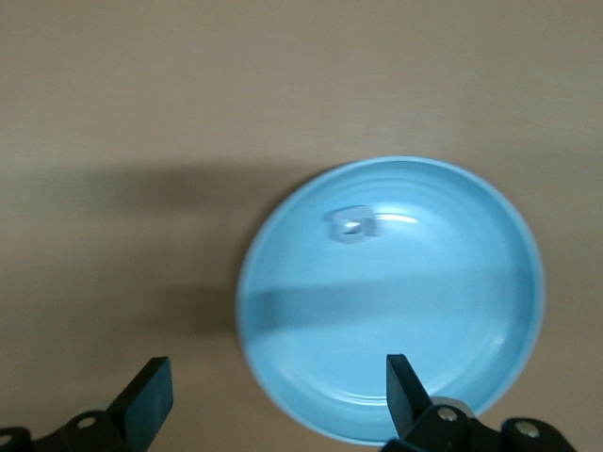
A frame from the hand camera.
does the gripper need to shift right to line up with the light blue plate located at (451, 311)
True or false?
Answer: true
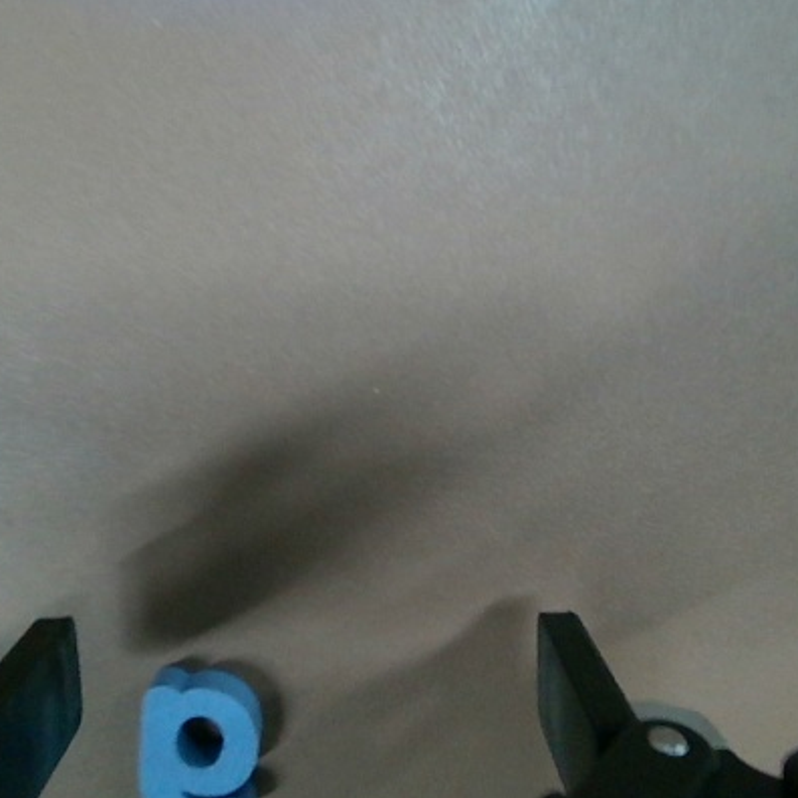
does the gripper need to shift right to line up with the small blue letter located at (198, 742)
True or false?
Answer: false
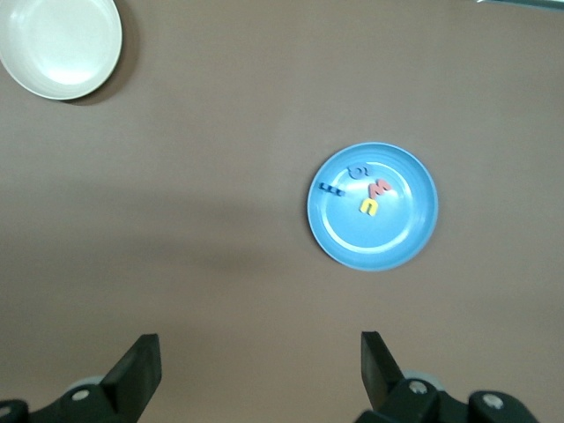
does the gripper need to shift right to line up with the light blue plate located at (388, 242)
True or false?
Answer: true
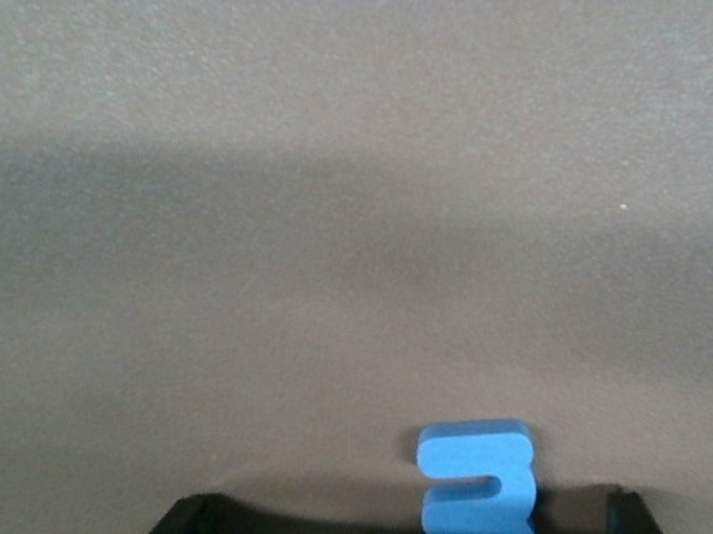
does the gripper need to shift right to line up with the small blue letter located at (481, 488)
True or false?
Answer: true
